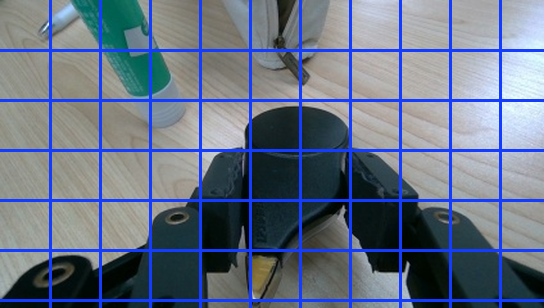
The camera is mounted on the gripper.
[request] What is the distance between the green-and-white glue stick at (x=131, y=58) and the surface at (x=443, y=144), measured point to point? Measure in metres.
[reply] 0.16
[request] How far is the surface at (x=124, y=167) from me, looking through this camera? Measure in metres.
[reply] 0.15
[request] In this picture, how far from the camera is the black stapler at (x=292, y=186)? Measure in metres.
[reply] 0.09
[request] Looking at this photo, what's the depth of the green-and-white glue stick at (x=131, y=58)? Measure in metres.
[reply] 0.13
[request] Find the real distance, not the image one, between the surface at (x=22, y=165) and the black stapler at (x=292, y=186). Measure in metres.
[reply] 0.17
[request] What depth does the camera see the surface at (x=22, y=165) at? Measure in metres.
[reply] 0.16
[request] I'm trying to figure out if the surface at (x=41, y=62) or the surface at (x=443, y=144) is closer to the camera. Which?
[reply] surface at (x=443, y=144)
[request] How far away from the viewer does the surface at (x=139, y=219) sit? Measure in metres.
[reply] 0.13
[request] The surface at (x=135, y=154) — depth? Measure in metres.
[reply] 0.16
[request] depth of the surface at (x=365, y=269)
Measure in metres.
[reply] 0.11
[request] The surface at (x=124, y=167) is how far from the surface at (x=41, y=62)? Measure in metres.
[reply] 0.15
